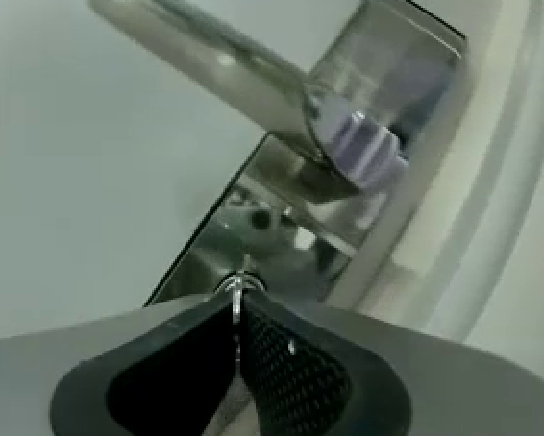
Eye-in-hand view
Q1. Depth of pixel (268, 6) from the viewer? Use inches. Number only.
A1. 5.7

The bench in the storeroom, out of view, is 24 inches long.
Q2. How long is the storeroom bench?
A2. The storeroom bench is 24 inches long.

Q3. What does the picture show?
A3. A gripper holds a small metal object, which looks like a key, against a shiny metal plate with a lever handle on a pale door.

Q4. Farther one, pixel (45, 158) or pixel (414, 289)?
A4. pixel (45, 158)

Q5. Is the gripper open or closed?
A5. Closed on a small object

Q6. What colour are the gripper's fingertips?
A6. The gripper's fingertips are black.

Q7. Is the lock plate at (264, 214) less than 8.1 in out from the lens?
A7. yes

